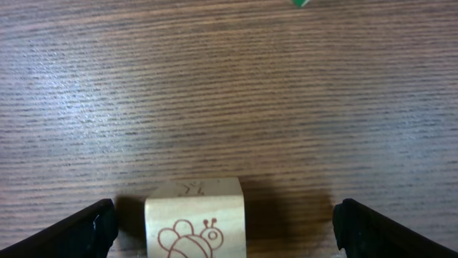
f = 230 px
[request] From the wrist camera view, how far is the brown bee drawing from the fingertips? A rough figure will do.
[reply] 28 mm
[request] Give the distance from the end effector fingertips to the bee cube. A rough figure will do.
[reply] 28 mm
